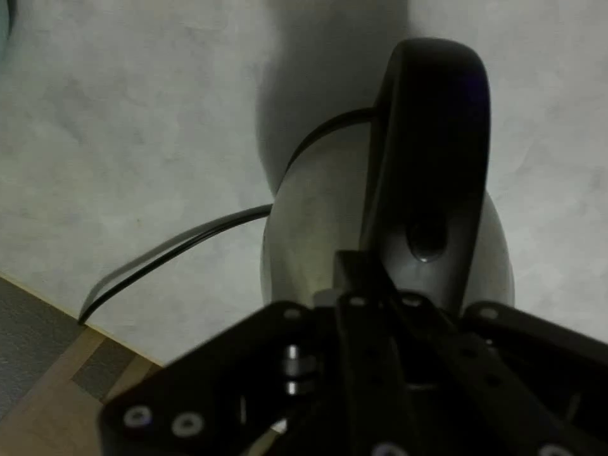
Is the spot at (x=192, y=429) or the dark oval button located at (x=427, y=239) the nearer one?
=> The spot at (x=192, y=429), by the look of it.
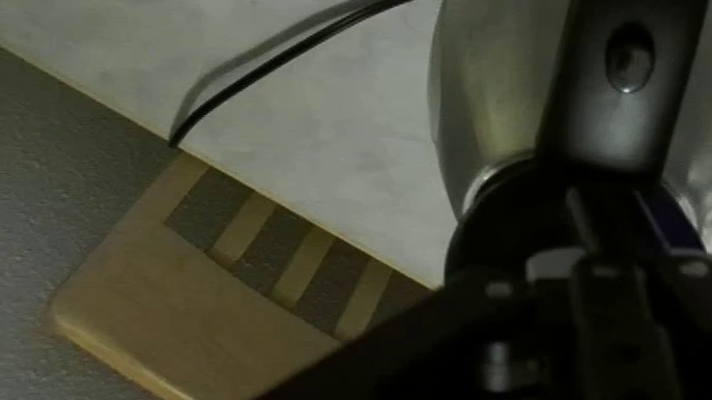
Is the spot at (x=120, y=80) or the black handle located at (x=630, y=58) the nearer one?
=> The black handle located at (x=630, y=58), by the look of it.
